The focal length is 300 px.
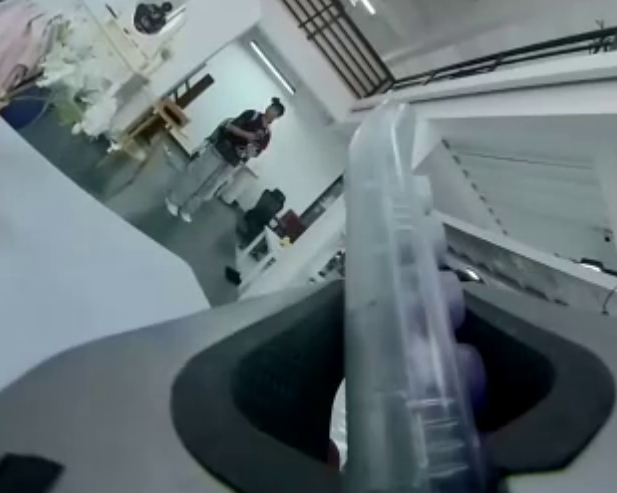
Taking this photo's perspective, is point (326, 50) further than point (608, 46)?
Yes

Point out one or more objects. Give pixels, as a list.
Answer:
- calculator (398, 392)

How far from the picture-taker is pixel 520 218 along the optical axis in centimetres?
304.5

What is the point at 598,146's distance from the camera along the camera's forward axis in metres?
1.183

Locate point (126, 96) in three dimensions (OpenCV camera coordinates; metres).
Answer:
(-1.772, -1.243, 2.500)

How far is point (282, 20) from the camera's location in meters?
3.829

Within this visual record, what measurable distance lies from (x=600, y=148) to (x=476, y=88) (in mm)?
1093

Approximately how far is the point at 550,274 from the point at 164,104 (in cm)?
300.1

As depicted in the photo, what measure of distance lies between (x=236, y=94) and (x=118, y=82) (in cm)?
308.3

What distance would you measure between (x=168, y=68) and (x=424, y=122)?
8.297 ft

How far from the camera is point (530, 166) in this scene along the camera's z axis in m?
2.194

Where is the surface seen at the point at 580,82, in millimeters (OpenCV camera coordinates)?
(1583, -855, 1126)

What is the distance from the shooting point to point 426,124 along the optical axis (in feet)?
7.765

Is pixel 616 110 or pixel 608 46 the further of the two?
pixel 608 46

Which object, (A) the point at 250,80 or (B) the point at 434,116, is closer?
(B) the point at 434,116

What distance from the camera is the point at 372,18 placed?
248.44 inches

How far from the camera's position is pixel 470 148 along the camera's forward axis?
8.966 feet

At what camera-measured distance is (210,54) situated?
2613mm
